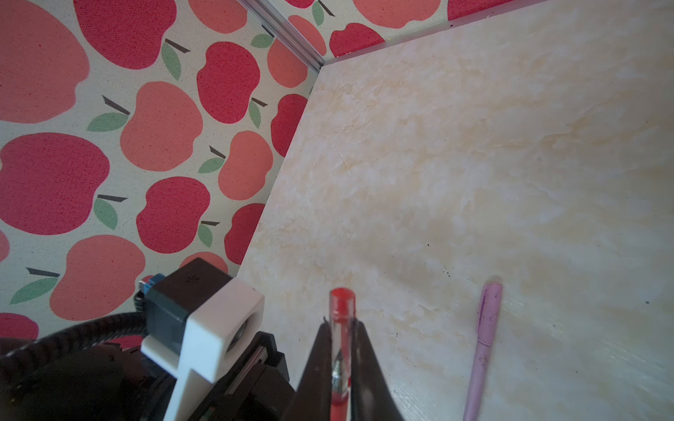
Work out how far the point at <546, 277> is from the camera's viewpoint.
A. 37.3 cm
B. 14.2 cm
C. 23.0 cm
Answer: C. 23.0 cm
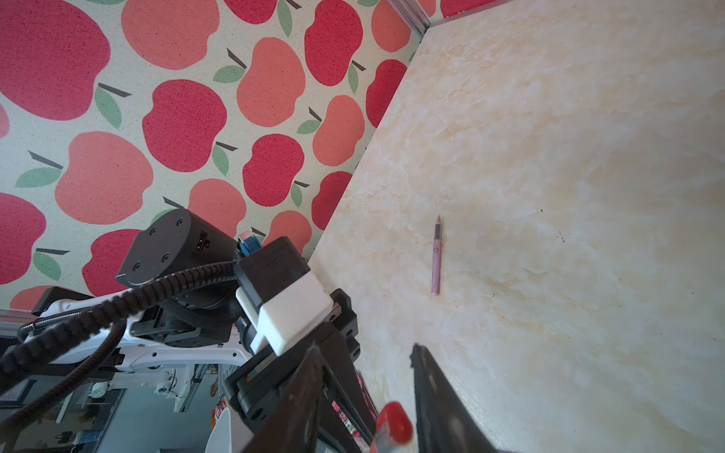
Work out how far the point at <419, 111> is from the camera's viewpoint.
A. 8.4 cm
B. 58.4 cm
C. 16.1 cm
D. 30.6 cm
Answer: B. 58.4 cm
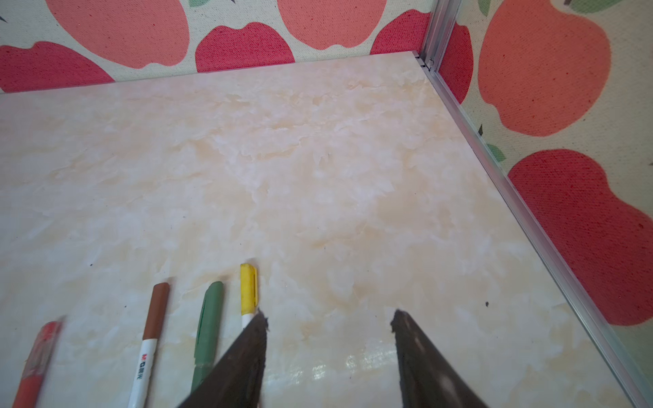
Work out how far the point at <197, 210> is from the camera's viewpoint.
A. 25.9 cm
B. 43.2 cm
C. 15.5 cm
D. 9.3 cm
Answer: A. 25.9 cm
